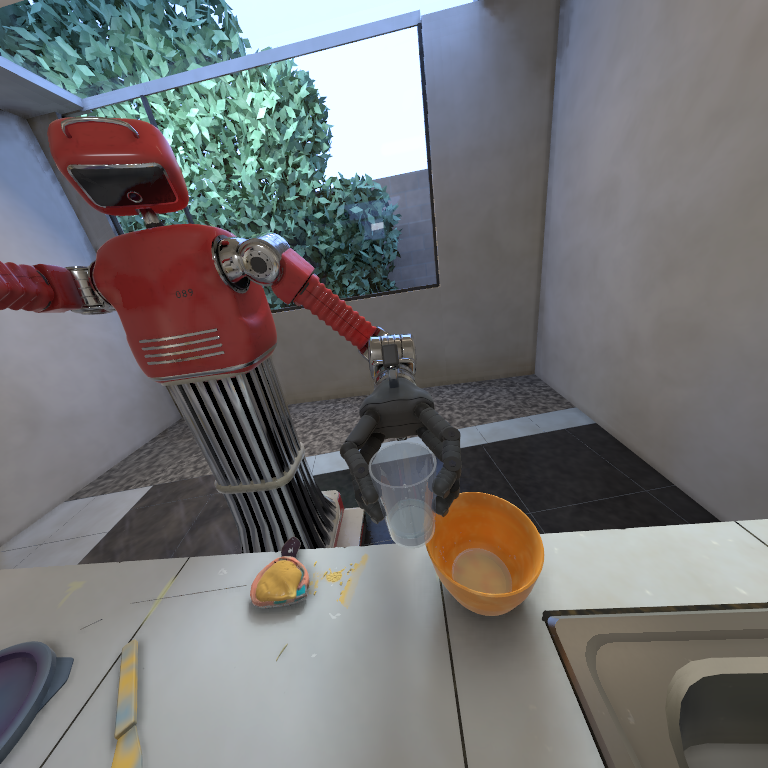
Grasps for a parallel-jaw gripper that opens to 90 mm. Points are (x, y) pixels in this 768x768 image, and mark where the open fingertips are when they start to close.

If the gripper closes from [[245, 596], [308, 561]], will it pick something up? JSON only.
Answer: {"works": true}

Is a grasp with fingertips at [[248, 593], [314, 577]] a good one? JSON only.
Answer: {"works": true}

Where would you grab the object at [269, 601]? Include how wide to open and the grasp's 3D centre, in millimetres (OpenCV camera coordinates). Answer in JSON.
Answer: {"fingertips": [[247, 594], [311, 565]], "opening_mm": 87, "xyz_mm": [-146, 274, 379]}

